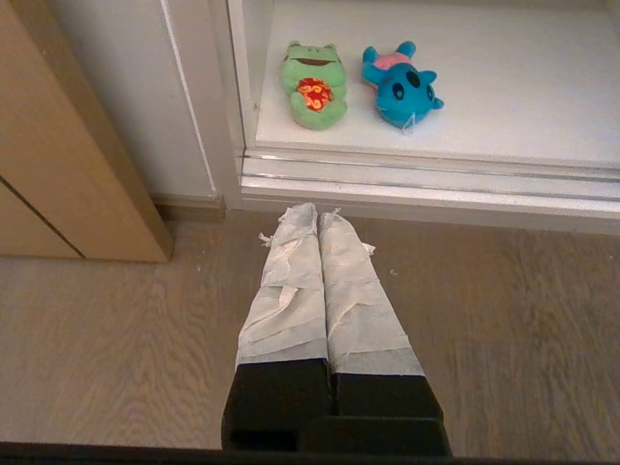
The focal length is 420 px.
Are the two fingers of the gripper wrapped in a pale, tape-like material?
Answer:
Yes, both fingers are wrapped in a pale, tape-like material.
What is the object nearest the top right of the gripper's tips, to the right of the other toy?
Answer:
A blue plush toy
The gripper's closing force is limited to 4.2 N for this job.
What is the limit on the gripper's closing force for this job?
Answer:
The gripper's closing force is limited to 4.2 N.
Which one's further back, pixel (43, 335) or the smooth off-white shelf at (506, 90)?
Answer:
smooth off-white shelf at (506, 90)
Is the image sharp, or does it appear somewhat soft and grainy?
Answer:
The image appears somewhat soft and grainy, although the main objects remain recognisable.
